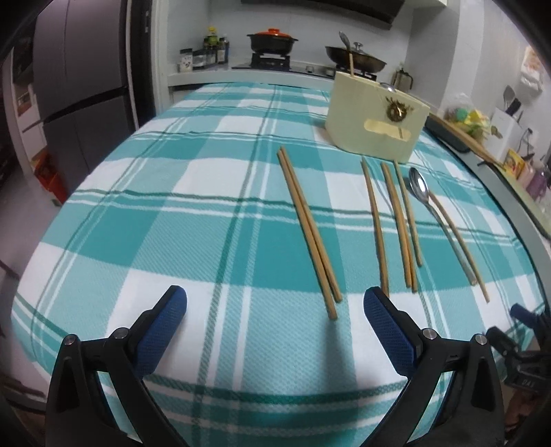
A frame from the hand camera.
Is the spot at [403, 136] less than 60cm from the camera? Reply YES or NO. YES.
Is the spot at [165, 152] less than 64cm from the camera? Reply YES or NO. YES.
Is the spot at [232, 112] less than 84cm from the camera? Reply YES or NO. YES.
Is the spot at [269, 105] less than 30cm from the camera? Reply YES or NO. NO.
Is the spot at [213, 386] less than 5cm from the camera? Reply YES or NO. NO.
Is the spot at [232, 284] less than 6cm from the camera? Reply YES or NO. NO.
